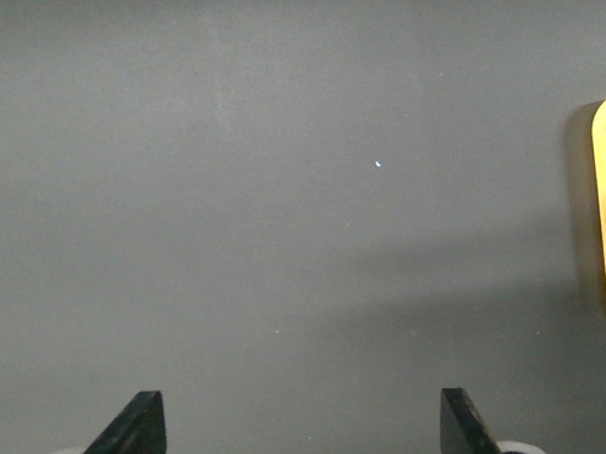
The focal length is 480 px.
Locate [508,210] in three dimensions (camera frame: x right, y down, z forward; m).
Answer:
(0.230, -0.018, 0.516)

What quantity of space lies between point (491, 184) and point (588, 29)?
0.187m

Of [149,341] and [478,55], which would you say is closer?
[478,55]

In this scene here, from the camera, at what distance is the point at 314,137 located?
518 mm

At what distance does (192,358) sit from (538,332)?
1.346 ft

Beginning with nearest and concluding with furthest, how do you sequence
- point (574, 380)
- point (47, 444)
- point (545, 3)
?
1. point (545, 3)
2. point (574, 380)
3. point (47, 444)

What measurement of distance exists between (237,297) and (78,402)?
0.241 meters

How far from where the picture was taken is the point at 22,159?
544 millimetres

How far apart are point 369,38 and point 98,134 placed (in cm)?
31.1

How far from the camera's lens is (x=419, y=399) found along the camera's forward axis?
1.828 feet

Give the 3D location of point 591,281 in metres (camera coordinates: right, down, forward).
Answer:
(0.333, 0.063, 0.521)

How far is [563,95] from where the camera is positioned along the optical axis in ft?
1.618

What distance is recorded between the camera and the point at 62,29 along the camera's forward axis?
0.519m

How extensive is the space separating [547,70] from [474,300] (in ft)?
0.866

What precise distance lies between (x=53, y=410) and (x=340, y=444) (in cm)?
35.5

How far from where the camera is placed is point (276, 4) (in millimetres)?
500

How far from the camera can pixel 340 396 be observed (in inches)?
22.16

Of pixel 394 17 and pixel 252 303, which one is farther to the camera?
pixel 252 303

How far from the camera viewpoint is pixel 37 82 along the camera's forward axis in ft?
1.737

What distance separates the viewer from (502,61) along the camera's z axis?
1.616 feet

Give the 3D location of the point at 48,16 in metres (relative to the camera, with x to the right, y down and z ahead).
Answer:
(-0.266, -0.221, 0.518)

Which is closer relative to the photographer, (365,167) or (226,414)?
(365,167)

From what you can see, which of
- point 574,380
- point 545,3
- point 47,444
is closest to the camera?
point 545,3
